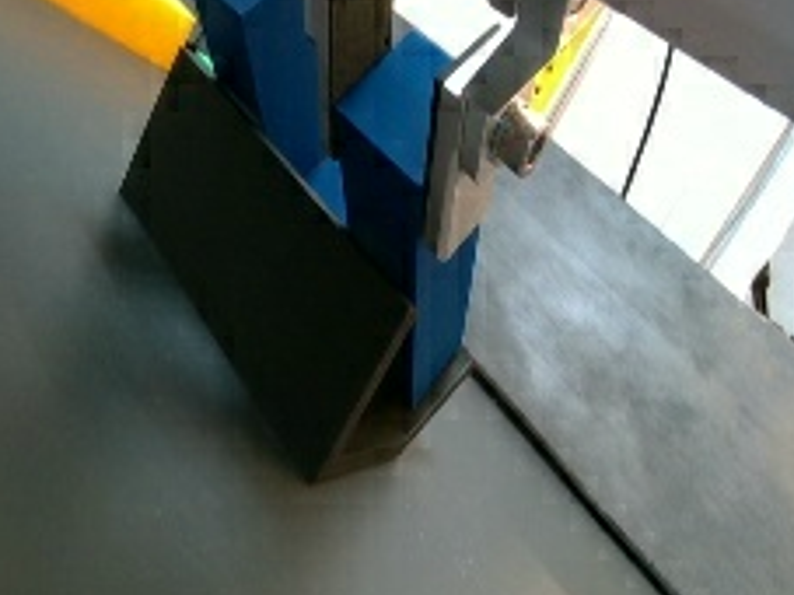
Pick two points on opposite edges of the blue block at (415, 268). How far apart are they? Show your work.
Actual size ≈ 10.0 cm
Opposite edges: (387, 58), (432, 387)
Size in the image = √((432 - 387)² + (387 - 58)²) = 332 px
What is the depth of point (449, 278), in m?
0.17
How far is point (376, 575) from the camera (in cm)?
14.9
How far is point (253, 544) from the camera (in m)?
0.13
